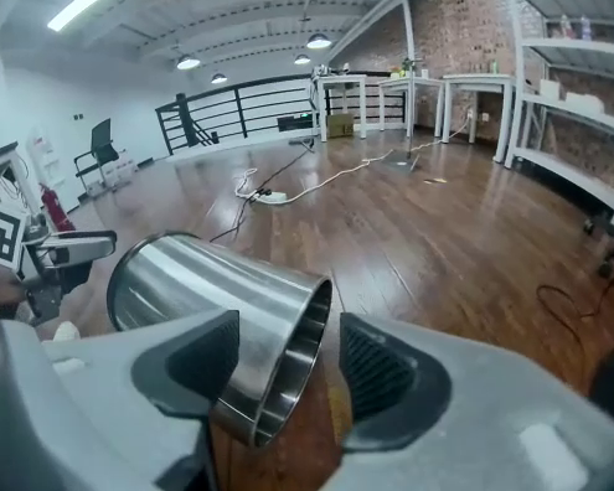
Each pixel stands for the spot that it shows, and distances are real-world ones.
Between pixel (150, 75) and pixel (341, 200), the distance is 592.6 cm.
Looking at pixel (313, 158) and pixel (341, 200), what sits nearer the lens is pixel (341, 200).
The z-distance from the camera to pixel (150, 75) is 256.1 cm.
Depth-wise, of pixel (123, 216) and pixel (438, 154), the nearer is pixel (123, 216).
